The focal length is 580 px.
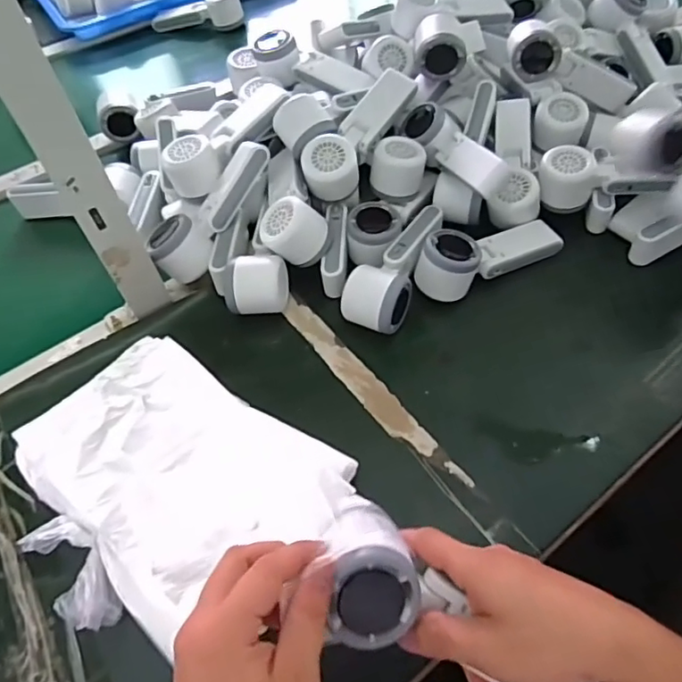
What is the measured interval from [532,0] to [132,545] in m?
0.803

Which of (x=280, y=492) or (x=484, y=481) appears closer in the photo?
(x=280, y=492)

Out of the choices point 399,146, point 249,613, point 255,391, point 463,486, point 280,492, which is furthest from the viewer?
point 399,146

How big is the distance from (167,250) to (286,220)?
0.128 metres

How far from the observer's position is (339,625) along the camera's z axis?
0.339m

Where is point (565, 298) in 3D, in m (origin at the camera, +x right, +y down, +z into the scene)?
(0.233, -0.045, 0.585)

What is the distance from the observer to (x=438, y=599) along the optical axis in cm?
36.5

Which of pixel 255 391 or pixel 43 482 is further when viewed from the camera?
pixel 255 391

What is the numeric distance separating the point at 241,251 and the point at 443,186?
0.767ft

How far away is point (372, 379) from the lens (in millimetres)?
546

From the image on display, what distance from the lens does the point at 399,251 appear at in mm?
578

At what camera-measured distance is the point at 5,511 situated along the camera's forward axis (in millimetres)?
503

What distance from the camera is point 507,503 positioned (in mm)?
471

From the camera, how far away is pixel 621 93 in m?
0.694

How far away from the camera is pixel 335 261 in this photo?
584 mm

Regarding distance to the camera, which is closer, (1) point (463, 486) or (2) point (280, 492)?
(2) point (280, 492)

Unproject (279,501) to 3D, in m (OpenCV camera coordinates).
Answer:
(-0.043, 0.114, 0.428)

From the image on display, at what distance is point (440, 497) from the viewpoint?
0.479 m

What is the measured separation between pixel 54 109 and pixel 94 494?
0.286 m

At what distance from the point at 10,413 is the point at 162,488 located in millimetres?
211

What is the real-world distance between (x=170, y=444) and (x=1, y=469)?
17.6 centimetres

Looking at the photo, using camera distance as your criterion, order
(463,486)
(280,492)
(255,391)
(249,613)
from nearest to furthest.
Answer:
1. (249,613)
2. (280,492)
3. (463,486)
4. (255,391)

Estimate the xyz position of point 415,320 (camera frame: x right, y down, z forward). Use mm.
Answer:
(76, -23, 578)
